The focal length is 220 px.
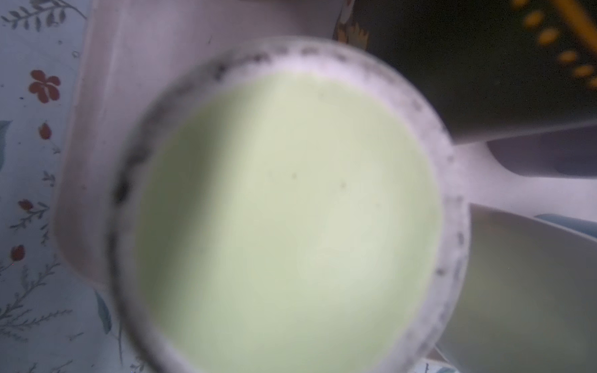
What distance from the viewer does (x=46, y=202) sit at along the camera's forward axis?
13.8cm

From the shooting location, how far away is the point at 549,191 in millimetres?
155

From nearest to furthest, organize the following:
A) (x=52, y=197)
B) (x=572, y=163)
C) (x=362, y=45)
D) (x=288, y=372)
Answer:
(x=288, y=372) → (x=362, y=45) → (x=572, y=163) → (x=52, y=197)

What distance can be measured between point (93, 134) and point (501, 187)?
26.1 centimetres

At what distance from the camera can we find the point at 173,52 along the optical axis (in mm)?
133

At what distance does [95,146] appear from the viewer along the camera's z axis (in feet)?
0.439

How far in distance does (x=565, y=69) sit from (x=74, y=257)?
0.711 ft

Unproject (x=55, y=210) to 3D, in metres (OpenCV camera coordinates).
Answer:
(-0.141, 0.013, 0.137)

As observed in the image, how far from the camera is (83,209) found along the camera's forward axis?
5.36 inches

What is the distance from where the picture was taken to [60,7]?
13.0cm

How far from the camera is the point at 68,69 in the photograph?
133mm

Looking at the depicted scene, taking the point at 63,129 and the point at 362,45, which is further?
the point at 63,129

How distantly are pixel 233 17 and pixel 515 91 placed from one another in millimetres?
140

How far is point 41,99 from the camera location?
0.133 meters

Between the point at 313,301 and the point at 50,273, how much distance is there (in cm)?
18.4

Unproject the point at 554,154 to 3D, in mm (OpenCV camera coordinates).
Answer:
(143, -17, 120)

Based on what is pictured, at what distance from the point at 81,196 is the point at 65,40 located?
0.082 m

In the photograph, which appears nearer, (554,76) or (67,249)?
(554,76)

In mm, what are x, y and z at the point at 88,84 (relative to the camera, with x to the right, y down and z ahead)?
(-114, -52, 128)

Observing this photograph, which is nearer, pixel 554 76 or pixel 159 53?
pixel 554 76

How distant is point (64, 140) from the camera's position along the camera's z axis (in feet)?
0.445

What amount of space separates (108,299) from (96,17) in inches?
5.96

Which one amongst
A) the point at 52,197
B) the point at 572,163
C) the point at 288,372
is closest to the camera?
the point at 288,372
